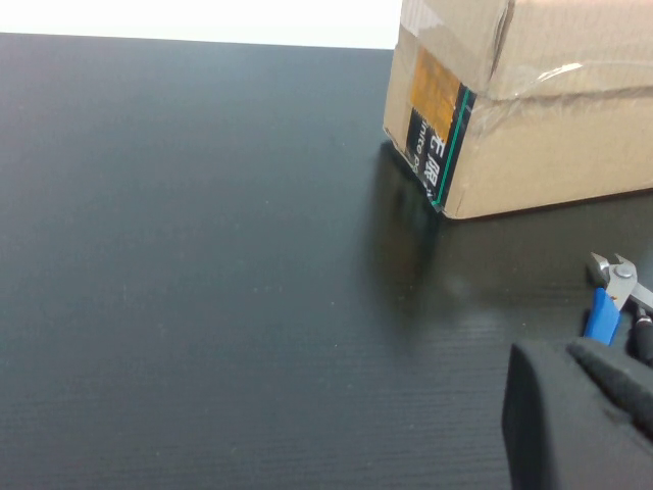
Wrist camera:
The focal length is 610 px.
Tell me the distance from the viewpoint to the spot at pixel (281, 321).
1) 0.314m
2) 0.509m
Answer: 1) 0.314m
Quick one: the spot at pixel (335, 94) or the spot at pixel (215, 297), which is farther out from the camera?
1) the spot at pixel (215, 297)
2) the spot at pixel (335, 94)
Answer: 2) the spot at pixel (335, 94)
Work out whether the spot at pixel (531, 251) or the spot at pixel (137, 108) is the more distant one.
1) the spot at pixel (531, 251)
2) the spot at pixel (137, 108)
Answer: 2) the spot at pixel (137, 108)
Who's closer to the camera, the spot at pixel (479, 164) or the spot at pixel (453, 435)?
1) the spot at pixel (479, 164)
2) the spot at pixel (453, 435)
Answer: 2) the spot at pixel (453, 435)
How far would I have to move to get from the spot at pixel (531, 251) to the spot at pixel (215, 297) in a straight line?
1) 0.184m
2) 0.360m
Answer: 1) 0.184m
